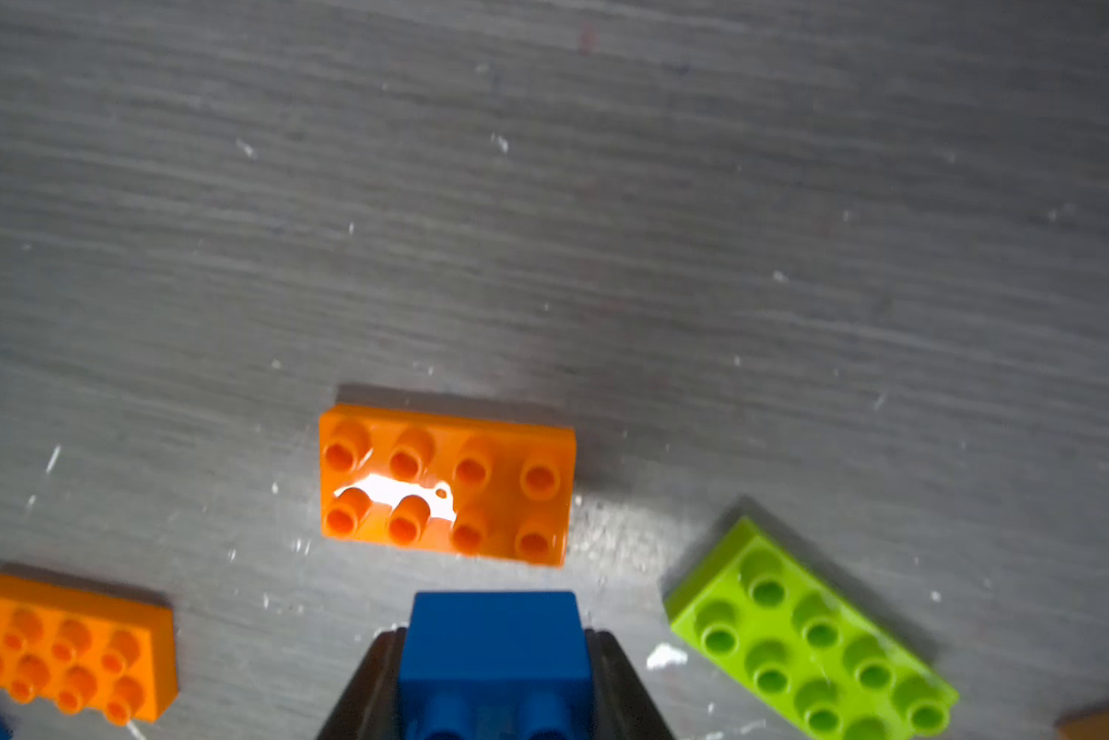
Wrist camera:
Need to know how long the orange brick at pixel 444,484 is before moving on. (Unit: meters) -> 0.060 meters
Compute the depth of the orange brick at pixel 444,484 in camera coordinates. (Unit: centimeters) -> 12.0 centimeters
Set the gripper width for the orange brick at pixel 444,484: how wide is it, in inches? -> 1.2 inches
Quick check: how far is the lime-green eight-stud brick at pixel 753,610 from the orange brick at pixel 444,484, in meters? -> 0.079 meters
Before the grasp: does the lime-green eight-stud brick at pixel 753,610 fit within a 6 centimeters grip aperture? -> Yes
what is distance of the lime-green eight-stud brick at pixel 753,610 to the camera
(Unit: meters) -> 0.118 meters
